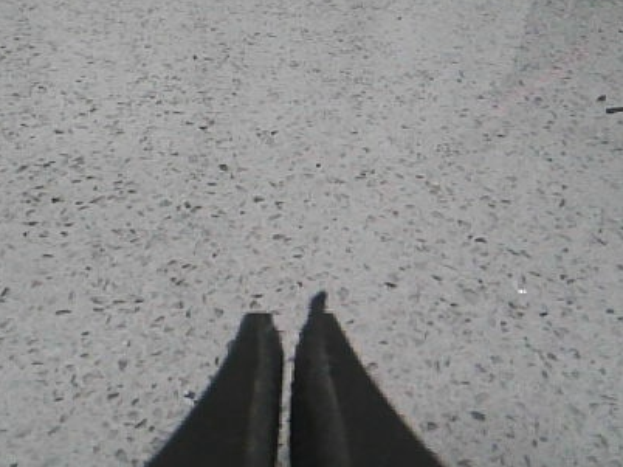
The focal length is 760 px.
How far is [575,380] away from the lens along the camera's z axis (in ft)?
0.595

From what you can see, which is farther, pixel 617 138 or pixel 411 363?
pixel 617 138

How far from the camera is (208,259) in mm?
199

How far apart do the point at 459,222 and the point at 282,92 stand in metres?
0.085

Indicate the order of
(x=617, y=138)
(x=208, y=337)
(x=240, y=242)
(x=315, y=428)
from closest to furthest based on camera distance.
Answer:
(x=315, y=428), (x=208, y=337), (x=240, y=242), (x=617, y=138)

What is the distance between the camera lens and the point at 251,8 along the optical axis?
321mm

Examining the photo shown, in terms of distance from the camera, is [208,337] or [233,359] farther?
[208,337]

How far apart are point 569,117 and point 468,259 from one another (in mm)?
95

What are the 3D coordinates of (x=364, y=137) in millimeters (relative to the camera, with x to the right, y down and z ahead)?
(18, -32, 250)

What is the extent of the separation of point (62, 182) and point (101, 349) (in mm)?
64

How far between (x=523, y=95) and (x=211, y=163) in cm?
12.5

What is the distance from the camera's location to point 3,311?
0.180 meters

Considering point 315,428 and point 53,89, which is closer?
point 315,428

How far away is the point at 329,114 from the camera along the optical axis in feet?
0.851

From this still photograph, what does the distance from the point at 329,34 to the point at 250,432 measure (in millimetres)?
248

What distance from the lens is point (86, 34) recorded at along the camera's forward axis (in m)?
0.287

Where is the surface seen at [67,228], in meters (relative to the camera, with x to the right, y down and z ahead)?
(-0.065, -0.001, 0.203)

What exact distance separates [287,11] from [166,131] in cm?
10.7

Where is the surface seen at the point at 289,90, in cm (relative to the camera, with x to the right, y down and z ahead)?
(-0.8, -5.1, 27.0)

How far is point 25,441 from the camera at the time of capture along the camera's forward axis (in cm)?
15.6

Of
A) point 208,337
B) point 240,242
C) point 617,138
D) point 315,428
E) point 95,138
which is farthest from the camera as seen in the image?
point 617,138

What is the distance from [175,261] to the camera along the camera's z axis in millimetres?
197

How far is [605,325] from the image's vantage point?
7.71 inches
